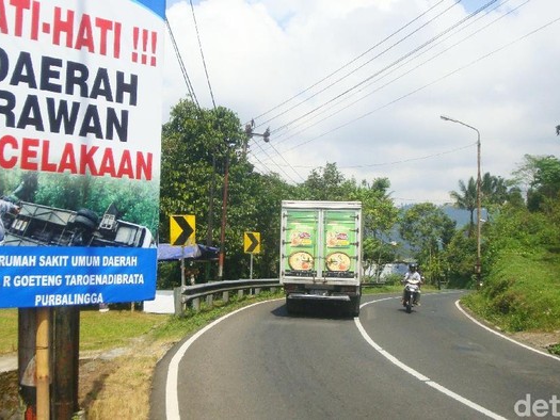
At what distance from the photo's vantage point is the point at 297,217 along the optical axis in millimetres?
17934

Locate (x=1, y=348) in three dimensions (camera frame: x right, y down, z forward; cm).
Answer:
(-571, 283, 1170)

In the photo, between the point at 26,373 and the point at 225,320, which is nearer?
the point at 26,373

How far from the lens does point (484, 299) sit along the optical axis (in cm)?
2667

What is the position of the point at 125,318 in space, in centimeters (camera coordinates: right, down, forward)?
(-451, 316, 1670)

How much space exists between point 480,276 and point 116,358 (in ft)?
101

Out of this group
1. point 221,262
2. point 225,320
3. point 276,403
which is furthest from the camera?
point 221,262

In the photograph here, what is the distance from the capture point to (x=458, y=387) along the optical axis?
27.6ft

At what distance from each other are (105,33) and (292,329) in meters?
10.4

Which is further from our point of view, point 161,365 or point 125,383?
point 161,365

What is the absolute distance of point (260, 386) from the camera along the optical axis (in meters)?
8.20

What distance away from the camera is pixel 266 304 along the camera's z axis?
21994 mm

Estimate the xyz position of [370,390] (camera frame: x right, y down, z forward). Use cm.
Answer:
(126, 252, 805)

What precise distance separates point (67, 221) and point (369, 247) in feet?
166

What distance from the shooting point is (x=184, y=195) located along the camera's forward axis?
35.8 meters

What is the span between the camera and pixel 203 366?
953cm

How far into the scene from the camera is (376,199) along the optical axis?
55.5 m

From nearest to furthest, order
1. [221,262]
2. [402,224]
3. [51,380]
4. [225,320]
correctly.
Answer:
[51,380]
[225,320]
[221,262]
[402,224]

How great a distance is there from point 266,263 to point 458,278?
3331 cm

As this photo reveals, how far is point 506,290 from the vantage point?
2266 cm

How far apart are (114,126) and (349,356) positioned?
7.27 meters

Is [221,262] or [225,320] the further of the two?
[221,262]

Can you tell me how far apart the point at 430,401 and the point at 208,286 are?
12.3m
